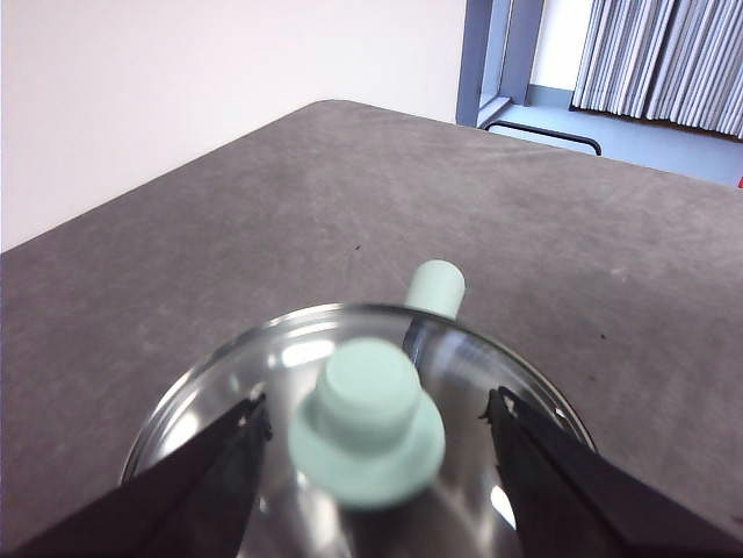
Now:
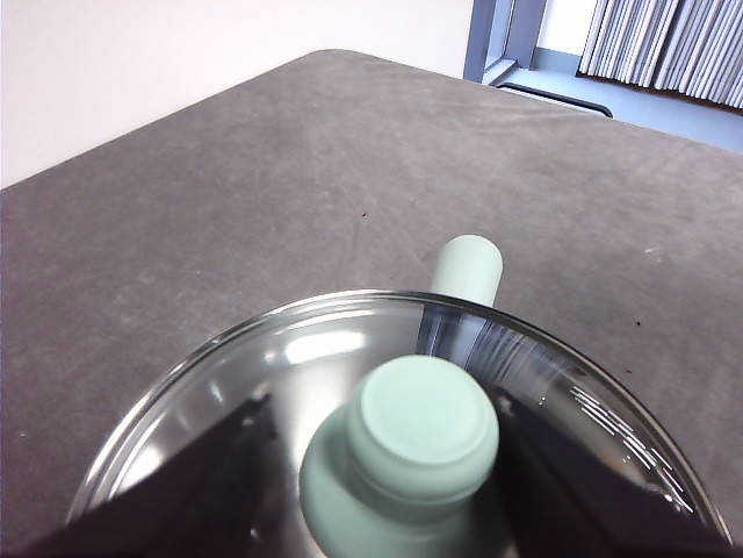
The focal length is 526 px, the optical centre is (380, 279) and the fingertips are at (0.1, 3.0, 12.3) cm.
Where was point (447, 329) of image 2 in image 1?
[408, 335]
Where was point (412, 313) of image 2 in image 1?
[379, 323]
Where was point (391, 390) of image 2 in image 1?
[347, 363]
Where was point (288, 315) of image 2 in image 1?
[282, 327]
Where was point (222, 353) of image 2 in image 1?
[226, 360]
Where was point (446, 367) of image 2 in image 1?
[384, 345]
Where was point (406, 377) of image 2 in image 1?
[357, 353]
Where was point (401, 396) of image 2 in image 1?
[355, 368]
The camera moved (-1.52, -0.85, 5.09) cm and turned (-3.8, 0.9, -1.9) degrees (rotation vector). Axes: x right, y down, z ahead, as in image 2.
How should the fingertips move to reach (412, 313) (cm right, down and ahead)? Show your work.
In image 1: (379, 323)
Lens distortion: small
Without the rotation = (379, 323) rotated by (3.8, -0.9, 1.9) degrees = (370, 288)
Disparity in x = 370 - 412 = -42 px
Pixels from centre = 370 - 380 = -10 px
Depth = (focal length * move right - pixels from centre * move ahead) / disparity = (526 * (-1.52) - (-10) * 5.09) / (-42) = (-799.52 - (-50.9)) / (-42) = -748.62 / (-42) = 17.8 cm
Right of the camera = (x - centre x) * depth / focal length = (412 - 380) * 17.8 / 526 = 1.1 cm
Down from the camera = (y - centre y) * depth / focal length = (313 - 279) * 17.8 / 526 = 1.2 cm
Offset = (right, down, depth) - fingertips = (1.1, 1.2, 17.8) - (0.1, 3.0, 12.3) = (1.0, -1.8, 5.5) cm
Between the fingers? no
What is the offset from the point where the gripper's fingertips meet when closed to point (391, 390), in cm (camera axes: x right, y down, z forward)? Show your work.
In image 1: (347, 363)
Lens distortion: small
Without the rotation = (347, 363) rotated by (3.8, -0.9, 1.9) degrees = (337, 326)
Disparity in y = 326 - 390 = -64 px
Pixels from centre = 326 - 279 = 47 px
Depth = (focal length * move down - pixels from centre * move ahead) / disparity = (526 * (-0.85) - 47 * 5.09) / (-64) = (-447.1 - 239.23) / (-64) = -686.33 / (-64) = 10.7 cm
Right of the camera = (x - centre x) * depth / focal length = (391 - 380) * 10.7 / 526 = 0.2 cm
Down from the camera = (y - centre y) * depth / focal length = (390 - 279) * 10.7 / 526 = 2.3 cm
Offset = (right, down, depth) - fingertips = (0.2, 2.3, 10.7) - (0.1, 3.0, 12.3) = (0.1, -0.7, -1.6) cm
Between the fingers? maybe
